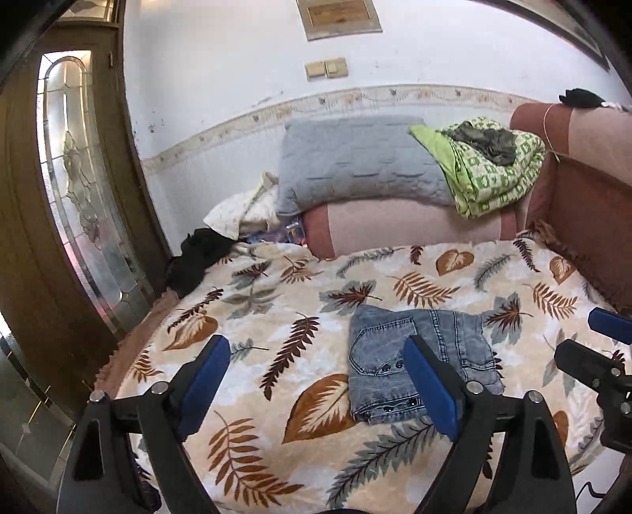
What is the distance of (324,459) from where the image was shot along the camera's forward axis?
0.262 meters

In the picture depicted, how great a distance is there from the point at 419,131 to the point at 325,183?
0.386 m

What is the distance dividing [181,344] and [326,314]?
363 millimetres

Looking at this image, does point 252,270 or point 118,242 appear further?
point 118,242

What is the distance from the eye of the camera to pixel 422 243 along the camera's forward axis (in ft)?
2.447

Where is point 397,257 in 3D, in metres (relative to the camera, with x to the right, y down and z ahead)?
(0.250, -0.044, 0.713)

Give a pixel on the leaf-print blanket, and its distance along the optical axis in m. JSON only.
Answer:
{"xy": [276, 308], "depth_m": 0.593}

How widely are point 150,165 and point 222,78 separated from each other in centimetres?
61.3

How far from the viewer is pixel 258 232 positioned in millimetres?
861

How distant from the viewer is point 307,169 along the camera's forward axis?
0.746 m

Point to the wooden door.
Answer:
(59, 237)

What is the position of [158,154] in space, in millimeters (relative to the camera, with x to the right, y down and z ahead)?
(-858, -645, 1012)

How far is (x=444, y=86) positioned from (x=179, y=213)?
1474 millimetres

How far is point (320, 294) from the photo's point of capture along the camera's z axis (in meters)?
0.626

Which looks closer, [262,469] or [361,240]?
[262,469]

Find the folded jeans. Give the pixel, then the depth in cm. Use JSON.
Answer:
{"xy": [382, 346], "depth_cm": 39.7}

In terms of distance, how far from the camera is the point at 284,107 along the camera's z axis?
0.850 metres

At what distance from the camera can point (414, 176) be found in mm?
664

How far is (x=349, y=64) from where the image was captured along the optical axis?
0.716 m

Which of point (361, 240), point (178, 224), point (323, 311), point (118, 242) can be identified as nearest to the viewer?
point (323, 311)
